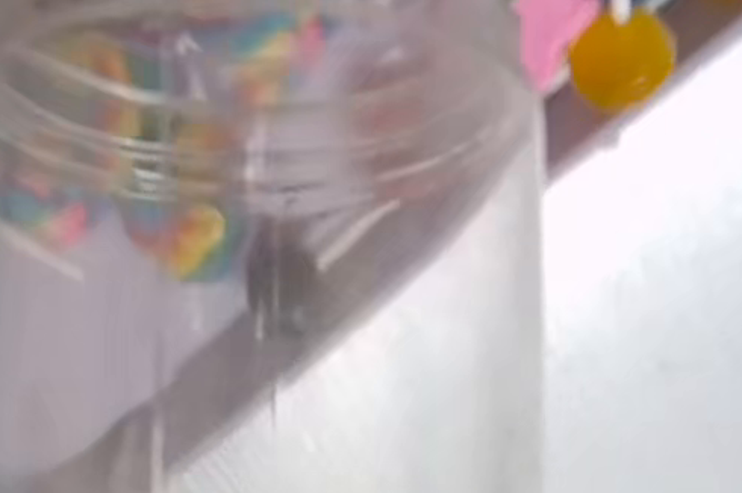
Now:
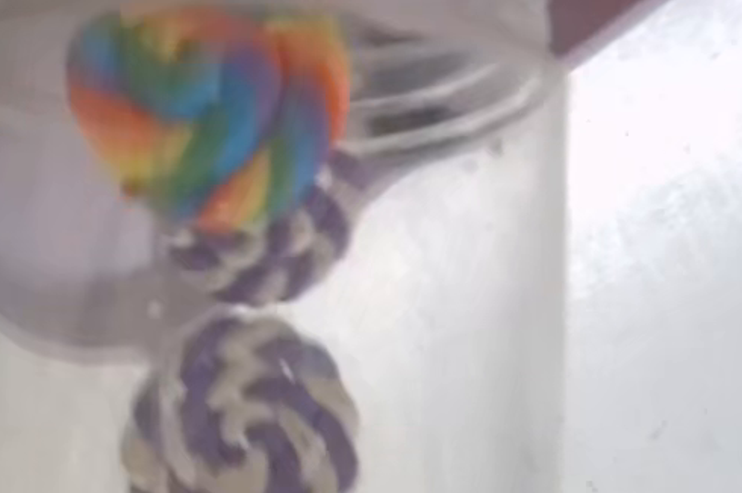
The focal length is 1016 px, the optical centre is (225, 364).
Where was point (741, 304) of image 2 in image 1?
[627, 453]
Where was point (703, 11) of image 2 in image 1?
[552, 212]
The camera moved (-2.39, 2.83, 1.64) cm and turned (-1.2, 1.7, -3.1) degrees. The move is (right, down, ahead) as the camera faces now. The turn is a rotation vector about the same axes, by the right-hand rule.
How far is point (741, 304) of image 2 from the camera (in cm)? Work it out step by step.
Match in image 1: (627, 453)
Lens distortion: small
Corrected for the turn = (627, 453) rotated by (1.2, -1.7, 3.1) degrees = (587, 451)
Parallax in x = 587 - 741 = -154 px
Pixels from centre = 587 - 225 = 362 px
Depth = (focal length * move right - pixels from centre * move ahead) / parallax = (1016 * (-2.39) - 362 * 1.64) / (-154) = (-2428.24 - 593.68) / (-154) = -3021.92 / (-154) = 19.6 cm
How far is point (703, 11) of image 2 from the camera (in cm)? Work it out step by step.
Match in image 1: (552, 212)
Lens distortion: small, but non-square pixels can throw off triangulation
Estimated depth ≈ 16.7 cm
